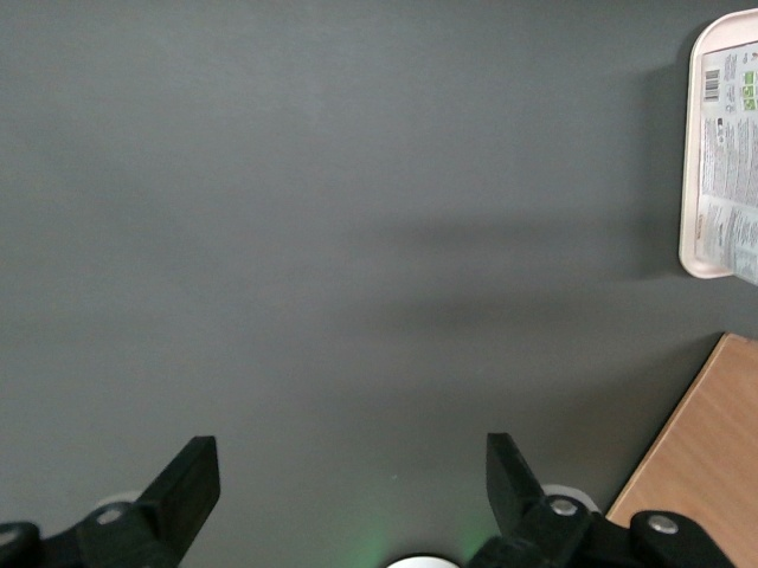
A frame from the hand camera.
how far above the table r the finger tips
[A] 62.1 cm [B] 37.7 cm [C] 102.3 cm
[B] 37.7 cm
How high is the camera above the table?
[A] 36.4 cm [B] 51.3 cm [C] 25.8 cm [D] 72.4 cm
[B] 51.3 cm
